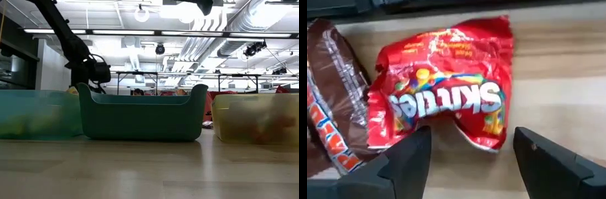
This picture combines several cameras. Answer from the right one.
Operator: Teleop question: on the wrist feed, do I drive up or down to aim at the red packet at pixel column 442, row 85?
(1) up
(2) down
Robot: 1
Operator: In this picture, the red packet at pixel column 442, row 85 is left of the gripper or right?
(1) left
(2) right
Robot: 1
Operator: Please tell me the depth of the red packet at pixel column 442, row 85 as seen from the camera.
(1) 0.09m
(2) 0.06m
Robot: 1
